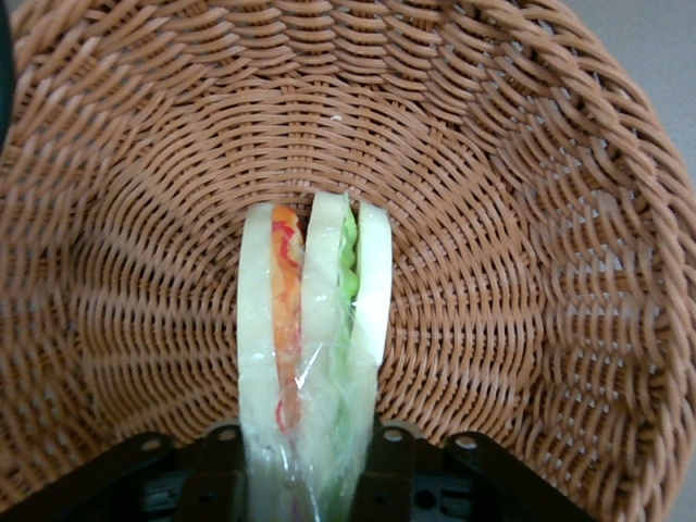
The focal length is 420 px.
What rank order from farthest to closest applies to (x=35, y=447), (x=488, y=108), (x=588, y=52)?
(x=35, y=447), (x=488, y=108), (x=588, y=52)

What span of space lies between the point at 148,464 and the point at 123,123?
0.451ft

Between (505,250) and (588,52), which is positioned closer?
(588,52)

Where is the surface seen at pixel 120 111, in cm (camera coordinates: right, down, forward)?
(-9.5, -6.4, 17.3)

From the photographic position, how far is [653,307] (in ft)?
0.478

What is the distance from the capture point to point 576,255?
0.549ft

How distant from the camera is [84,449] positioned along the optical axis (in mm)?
194

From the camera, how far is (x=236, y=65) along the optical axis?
0.172 meters

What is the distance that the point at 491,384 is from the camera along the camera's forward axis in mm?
189

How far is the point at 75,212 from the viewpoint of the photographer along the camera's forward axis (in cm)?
18.6

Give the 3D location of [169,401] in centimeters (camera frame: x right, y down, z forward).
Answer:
(-8.5, 6.3, 19.5)

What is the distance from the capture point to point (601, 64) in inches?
5.20

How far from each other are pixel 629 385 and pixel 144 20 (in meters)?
0.221

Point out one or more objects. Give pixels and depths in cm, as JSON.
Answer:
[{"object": "wrapped sandwich", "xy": [310, 327], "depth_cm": 13.8}]

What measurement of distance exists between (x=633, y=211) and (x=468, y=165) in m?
0.065

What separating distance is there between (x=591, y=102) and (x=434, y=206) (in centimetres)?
6.8

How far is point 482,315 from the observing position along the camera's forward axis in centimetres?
18.5

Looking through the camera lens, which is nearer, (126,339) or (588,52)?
(588,52)
